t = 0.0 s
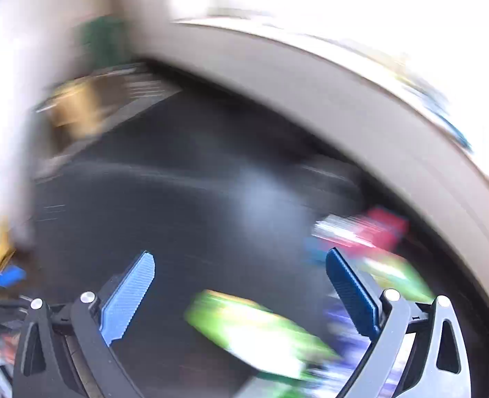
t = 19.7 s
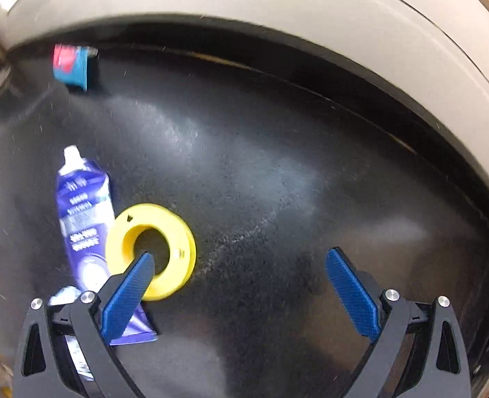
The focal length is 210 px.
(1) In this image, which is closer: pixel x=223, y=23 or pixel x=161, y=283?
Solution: Pixel x=161, y=283.
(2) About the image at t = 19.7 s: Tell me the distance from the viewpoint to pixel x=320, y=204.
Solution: 15.0 cm.
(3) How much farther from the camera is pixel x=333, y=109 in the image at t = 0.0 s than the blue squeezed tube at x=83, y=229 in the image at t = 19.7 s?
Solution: 17.1 cm.
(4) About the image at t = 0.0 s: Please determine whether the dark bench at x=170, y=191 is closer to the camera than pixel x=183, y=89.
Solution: Yep.
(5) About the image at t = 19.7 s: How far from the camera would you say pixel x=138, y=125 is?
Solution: 15.3 cm.
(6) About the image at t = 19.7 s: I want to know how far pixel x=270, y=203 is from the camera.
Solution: 14.7 cm.
